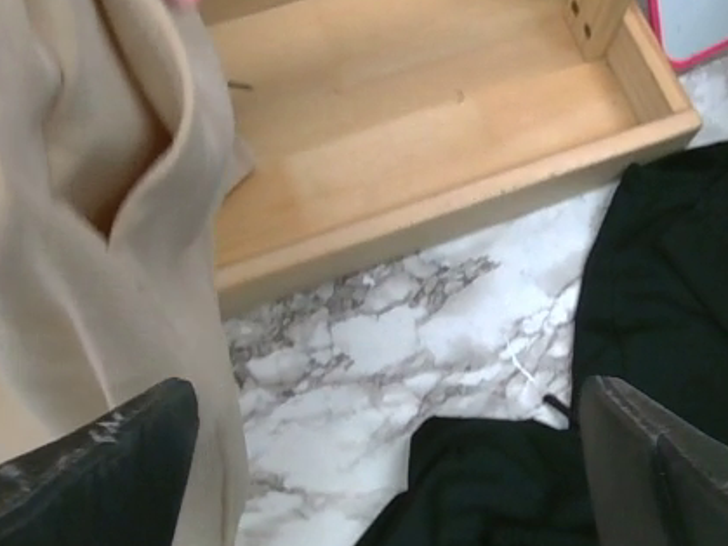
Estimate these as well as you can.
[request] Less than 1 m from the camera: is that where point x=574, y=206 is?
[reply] yes
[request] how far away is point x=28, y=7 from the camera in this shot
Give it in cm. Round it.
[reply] Somewhere near 14 cm.
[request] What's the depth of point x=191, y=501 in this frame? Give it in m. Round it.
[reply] That's 0.23 m.
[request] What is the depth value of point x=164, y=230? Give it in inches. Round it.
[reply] Roughly 8 in.
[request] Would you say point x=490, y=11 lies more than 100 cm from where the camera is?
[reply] no
